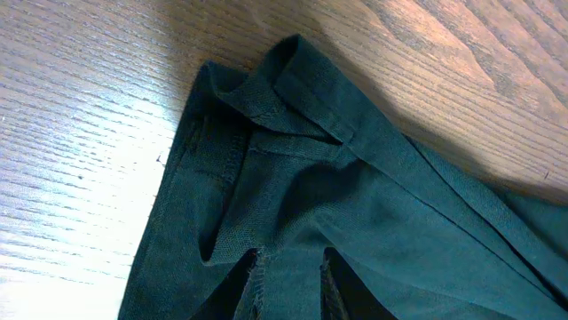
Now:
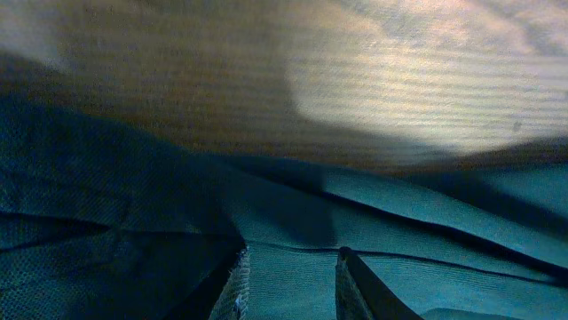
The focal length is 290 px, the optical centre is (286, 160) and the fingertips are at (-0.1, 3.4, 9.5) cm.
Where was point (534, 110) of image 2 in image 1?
[560, 168]
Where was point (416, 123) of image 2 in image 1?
[490, 150]
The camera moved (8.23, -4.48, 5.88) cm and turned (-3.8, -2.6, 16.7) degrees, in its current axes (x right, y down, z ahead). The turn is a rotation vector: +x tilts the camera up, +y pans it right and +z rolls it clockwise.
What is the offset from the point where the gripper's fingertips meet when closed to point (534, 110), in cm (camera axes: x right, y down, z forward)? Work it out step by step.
Same point in image 1: (560, 168)
Lens distortion: small
With the camera's turn undone = (560, 168) rotated by (3.8, 2.6, -16.7) degrees = (576, 63)
Shift in y = 63 - 110 = -47 px
Pixels from centre = 63 - 160 = -97 px
Depth = (focal length · move down - pixels from centre · move ahead) / shift = (290 · (-4.48) - (-97) · 5.88) / (-47) = (-1299.2 - (-570.36)) / (-47) = -728.84 / (-47) = 15.5 cm
Right of the camera ≈ 13.5 cm
Down from the camera ≈ -2.7 cm
Offset = (right, down, depth) - fingertips = (13.5, -2.7, 15.5) - (-0.1, 3.4, 9.5) = (13.6, -6.1, 6.0) cm
Would the fingertips close on that exact spot? no
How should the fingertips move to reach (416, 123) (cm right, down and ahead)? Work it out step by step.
Same point in image 1: (490, 150)
Lens distortion: small
With the camera's turn undone = (490, 150) rotated by (3.8, 2.6, -16.7) degrees = (498, 67)
Shift in x = 498 - 416 = 82 px
Pixels from centre = 498 - 286 = 212 px
Depth = (focal length · move right - pixels from centre · move ahead) / shift = (290 · 8.23 - 212 · 5.88) / 82 = (2386.7 - 1246.56) / 82 = 1140.14 / 82 = 13.9 cm
Right of the camera = (x - centre x) · depth / focal length = (416 - 286) · 13.9 / 290 = 6.2 cm
Down from the camera = (y - centre y) · depth / focal length = (123 - 160) · 13.9 / 290 = -1.8 cm
Offset = (right, down, depth) - fingertips = (6.2, -1.8, 13.9) - (-0.1, 3.4, 9.5) = (6.3, -5.2, 4.4) cm
Would the fingertips close on that exact spot? no
